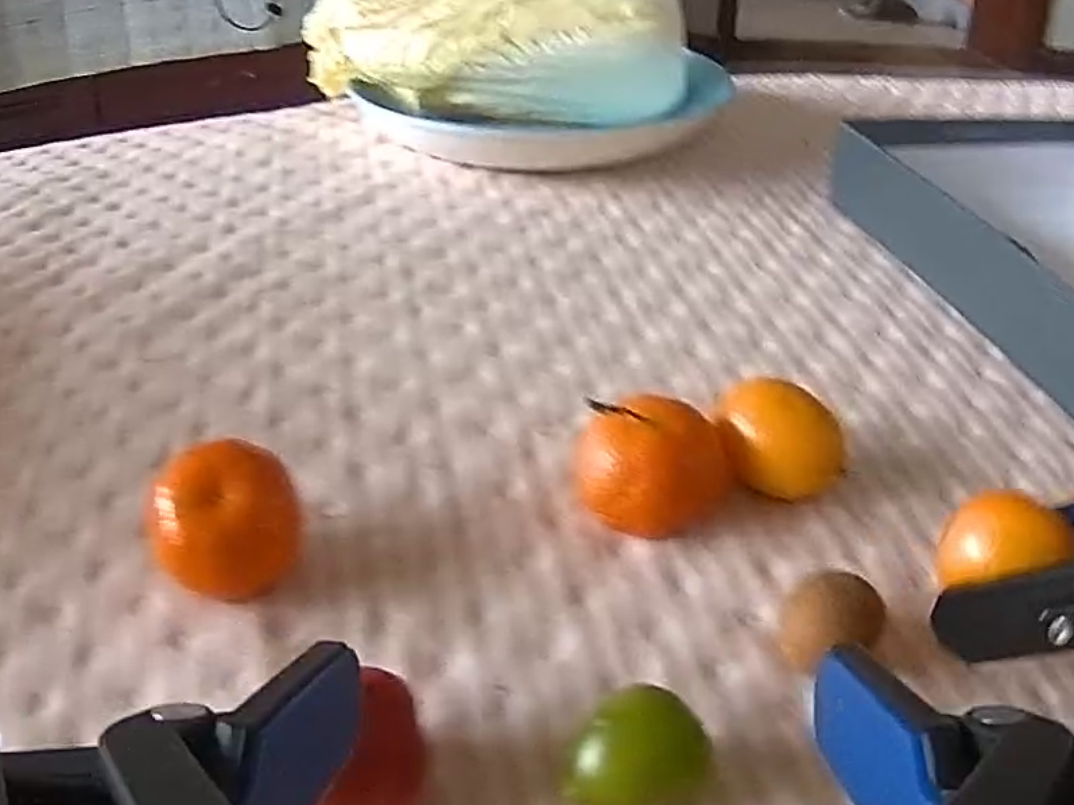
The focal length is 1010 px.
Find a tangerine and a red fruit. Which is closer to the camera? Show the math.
Tangerine: at (223, 522), depth ≈ 22.5 cm
Red fruit: at (379, 784), depth ≈ 18.1 cm
Compare the depths: 18.1 < 22.5
Closer to the camera: red fruit
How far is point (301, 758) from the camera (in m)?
0.121
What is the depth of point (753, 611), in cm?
24.6
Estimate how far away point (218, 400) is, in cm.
31.2
